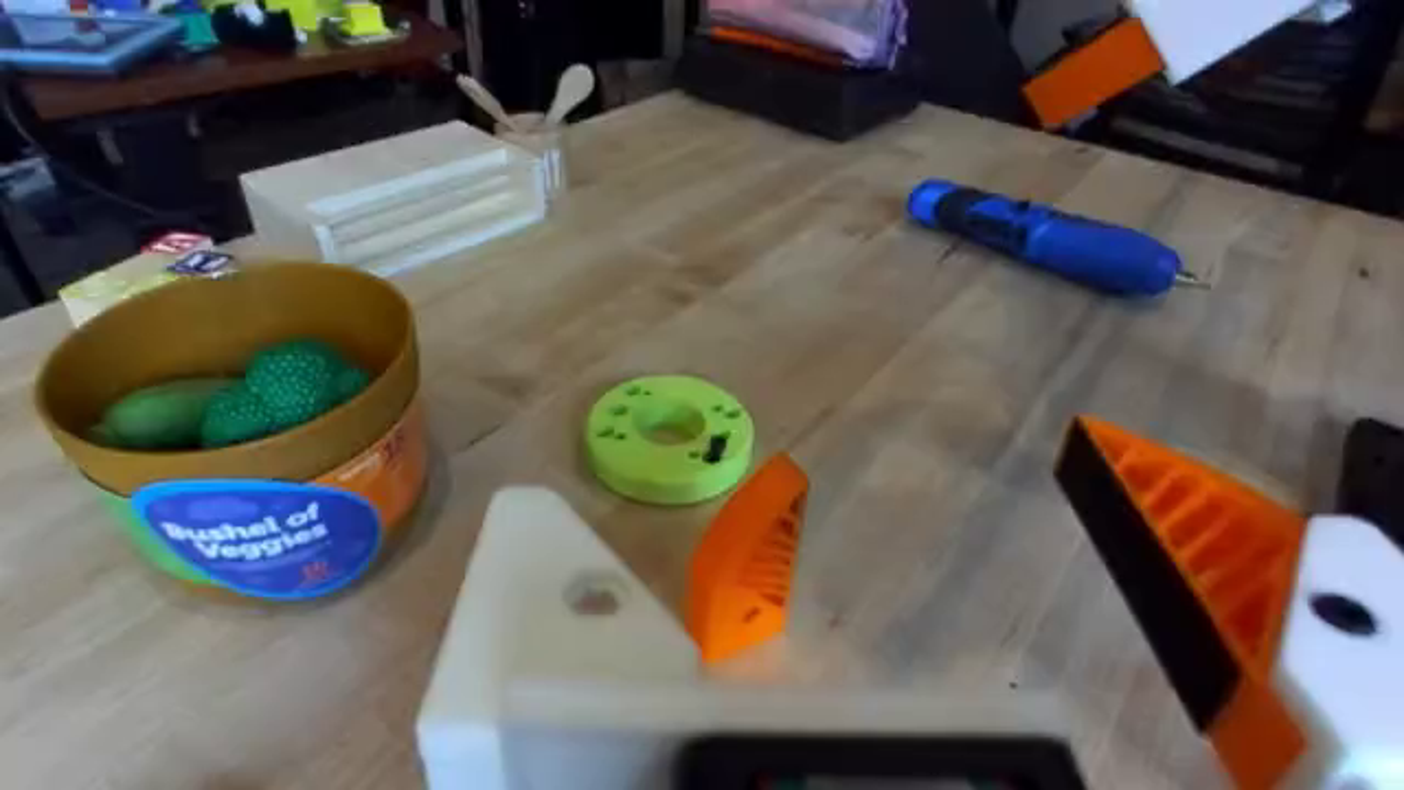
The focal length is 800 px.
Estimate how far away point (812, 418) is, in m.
0.46
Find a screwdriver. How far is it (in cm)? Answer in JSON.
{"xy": [1100, 253], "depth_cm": 57.8}
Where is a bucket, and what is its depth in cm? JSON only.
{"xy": [266, 516], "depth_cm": 29.3}
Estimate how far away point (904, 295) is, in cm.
57.6
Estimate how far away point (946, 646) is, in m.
0.34
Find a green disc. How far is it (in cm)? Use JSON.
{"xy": [670, 429], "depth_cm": 43.6}
